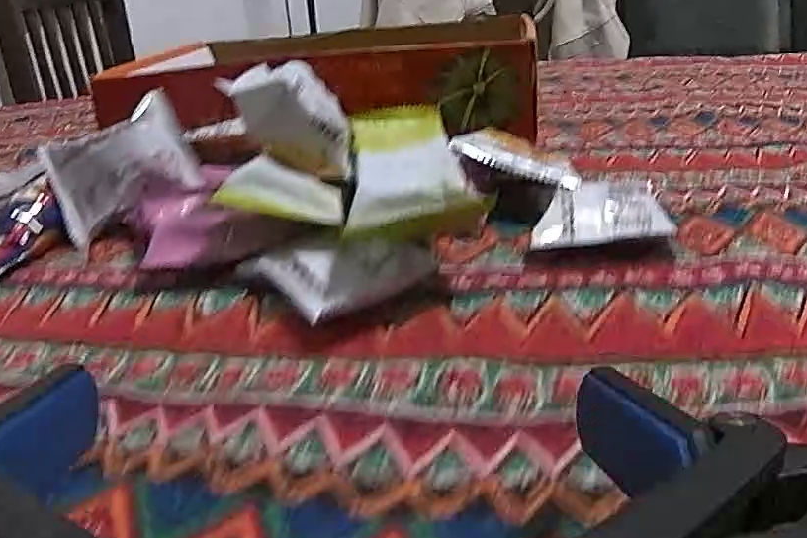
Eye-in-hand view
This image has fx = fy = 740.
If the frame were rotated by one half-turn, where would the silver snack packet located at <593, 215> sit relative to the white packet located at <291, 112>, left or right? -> Left
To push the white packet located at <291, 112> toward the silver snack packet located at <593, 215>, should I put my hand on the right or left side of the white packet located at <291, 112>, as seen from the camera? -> Left
